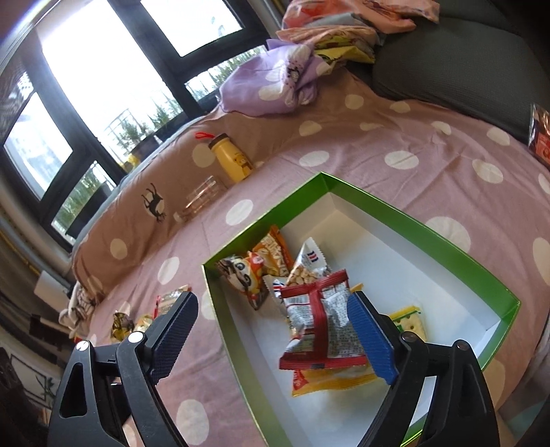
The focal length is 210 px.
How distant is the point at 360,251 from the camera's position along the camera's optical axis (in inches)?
9.43

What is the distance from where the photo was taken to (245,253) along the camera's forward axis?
0.264m

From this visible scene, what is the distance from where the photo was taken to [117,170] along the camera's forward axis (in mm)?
912

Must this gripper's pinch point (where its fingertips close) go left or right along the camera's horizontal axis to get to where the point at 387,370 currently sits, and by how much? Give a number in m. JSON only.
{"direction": "right", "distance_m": 0.041}

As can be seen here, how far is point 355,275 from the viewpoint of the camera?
0.224m

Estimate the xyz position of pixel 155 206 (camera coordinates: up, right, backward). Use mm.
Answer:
(82, -334, -533)

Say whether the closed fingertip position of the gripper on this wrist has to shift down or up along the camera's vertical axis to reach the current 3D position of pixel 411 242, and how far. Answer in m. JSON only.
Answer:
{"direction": "up", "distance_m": 0.030}

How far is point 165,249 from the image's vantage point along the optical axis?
0.481m

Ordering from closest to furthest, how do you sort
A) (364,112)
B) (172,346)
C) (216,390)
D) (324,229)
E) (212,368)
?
1. (172,346)
2. (216,390)
3. (212,368)
4. (324,229)
5. (364,112)

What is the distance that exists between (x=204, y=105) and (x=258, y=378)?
1273mm

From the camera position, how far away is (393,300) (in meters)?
0.183

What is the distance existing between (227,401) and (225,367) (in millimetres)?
45

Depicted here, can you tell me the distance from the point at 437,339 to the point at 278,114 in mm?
582

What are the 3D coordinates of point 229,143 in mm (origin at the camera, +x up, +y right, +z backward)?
(237, -112, -503)

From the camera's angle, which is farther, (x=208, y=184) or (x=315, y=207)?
(x=208, y=184)

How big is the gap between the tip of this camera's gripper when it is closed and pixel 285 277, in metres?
0.105

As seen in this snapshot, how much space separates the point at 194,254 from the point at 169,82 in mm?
1021

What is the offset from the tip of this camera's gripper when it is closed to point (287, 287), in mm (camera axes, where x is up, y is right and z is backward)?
(-10, 12, -56)

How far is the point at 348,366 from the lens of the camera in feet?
0.394

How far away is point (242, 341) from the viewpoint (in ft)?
0.647

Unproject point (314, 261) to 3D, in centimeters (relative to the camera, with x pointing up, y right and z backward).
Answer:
(-2.6, 4.1, -21.1)

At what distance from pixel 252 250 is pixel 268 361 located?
0.429ft

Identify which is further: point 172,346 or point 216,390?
point 216,390

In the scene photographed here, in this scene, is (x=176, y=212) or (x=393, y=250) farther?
(x=176, y=212)

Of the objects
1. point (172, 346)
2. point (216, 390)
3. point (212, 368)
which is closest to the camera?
point (172, 346)

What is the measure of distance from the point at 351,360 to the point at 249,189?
0.404 meters

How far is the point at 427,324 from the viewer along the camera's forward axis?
14.8cm
